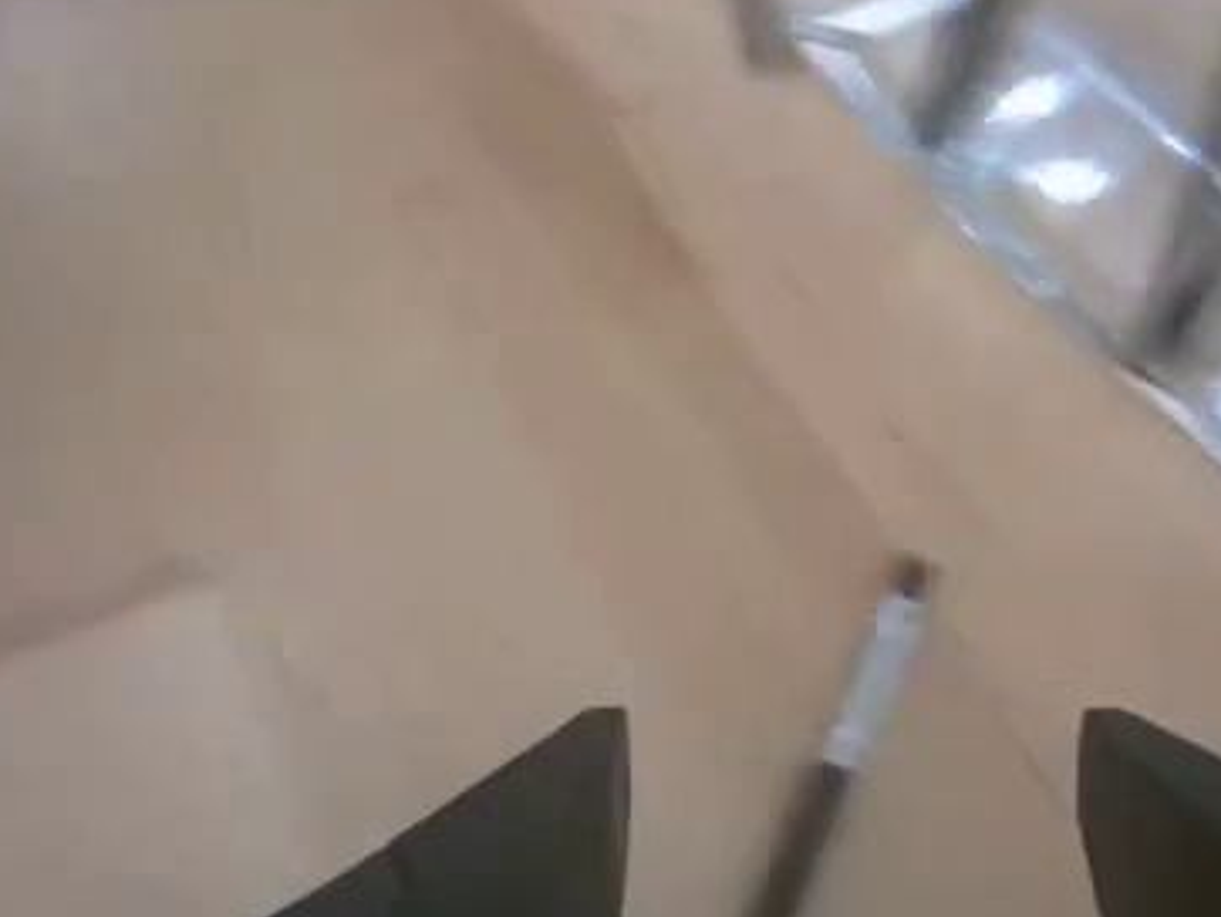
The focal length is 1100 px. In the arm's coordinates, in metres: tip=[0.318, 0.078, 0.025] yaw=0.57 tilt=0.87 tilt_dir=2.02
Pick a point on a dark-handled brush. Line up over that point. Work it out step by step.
Dark-handled brush: pixel (898, 615)
Where the gripper would land: (792, 864)
Error right in the image ≈ 0.018 m
Error up in the image ≈ 0.039 m
Image right, in the arm's axes = (cos(yaw), sin(yaw)) = (cos(0.57), sin(0.57)) = (0.842, 0.540)
Image up, in the arm's axes = (-sin(yaw), cos(yaw)) = (-0.540, 0.842)
Move = error right * image right + error up * image up = 0.018 * (0.842, 0.540) + 0.039 * (-0.540, 0.842) = (-0.006, 0.043) m
Target = tip + move = (0.318, 0.078) + (-0.006, 0.043) = (0.312, 0.121) m
Length of the move = sqrt((-0.006)^2 + 0.043^2) = 0.043 m
Lined up before moving (within 0.02 m)? 0.043 >= 0.02, so no
